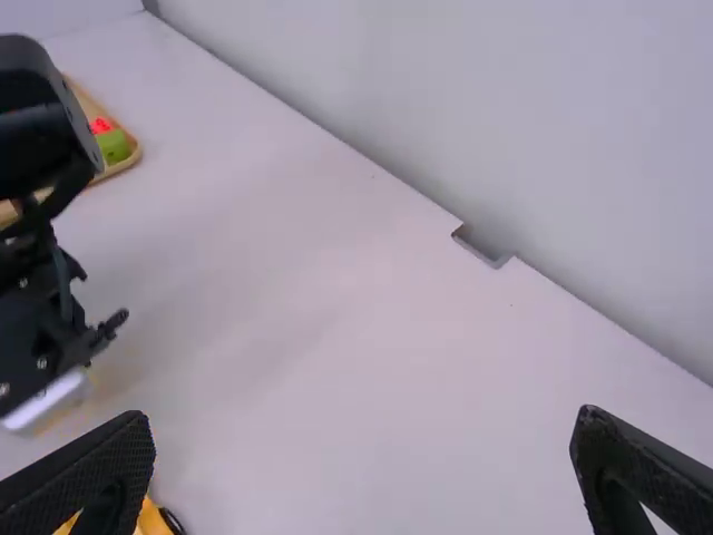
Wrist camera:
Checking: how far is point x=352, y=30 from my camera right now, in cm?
49.5

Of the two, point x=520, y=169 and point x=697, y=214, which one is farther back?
point x=520, y=169

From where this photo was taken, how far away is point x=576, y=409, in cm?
36.7

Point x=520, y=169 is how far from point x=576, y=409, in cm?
23.0

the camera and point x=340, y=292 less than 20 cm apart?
No.

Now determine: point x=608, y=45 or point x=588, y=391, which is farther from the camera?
point x=588, y=391

